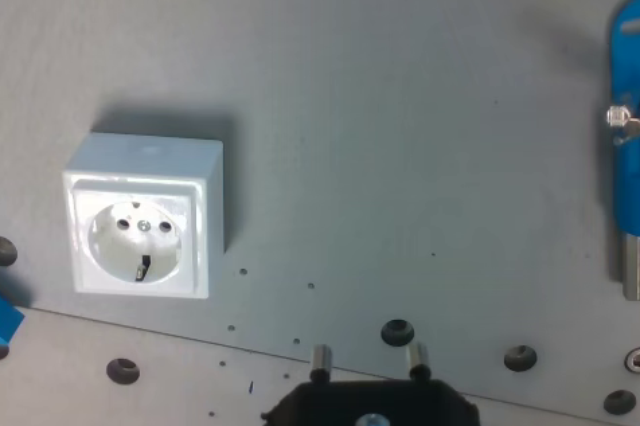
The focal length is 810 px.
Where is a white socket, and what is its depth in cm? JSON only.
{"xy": [143, 195], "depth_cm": 34.9}
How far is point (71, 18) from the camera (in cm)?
36.1
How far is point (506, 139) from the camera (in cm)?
38.8
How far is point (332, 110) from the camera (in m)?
0.381
